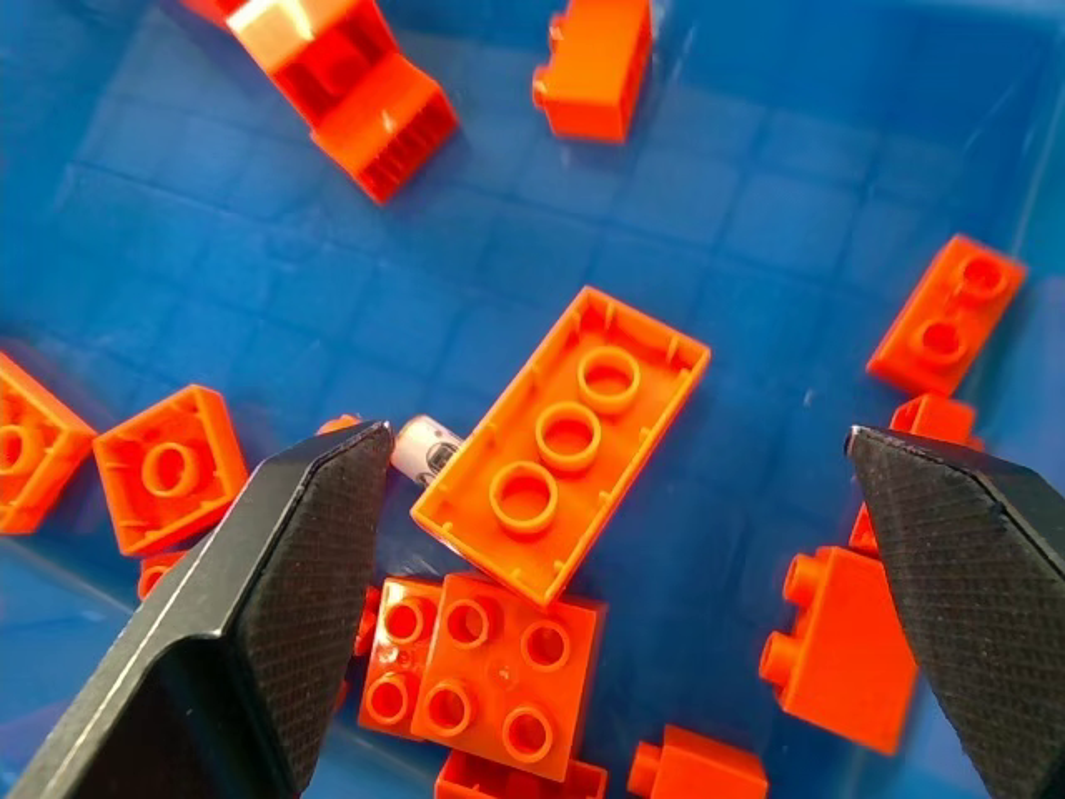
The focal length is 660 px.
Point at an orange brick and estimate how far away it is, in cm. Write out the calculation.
Location: (563, 443)
Edge pixels: (477, 564), (641, 313)
Span in the image = sqrt((641 - 477)**2 + (564 - 313)**2) = 300 px
Real span ~ 6.0 cm
Depth = focal length * real span / span in the image = 660 * 6.0 / 300 = 13.2 cm
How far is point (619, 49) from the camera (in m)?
0.160
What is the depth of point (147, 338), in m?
0.182
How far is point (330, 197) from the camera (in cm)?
18.3
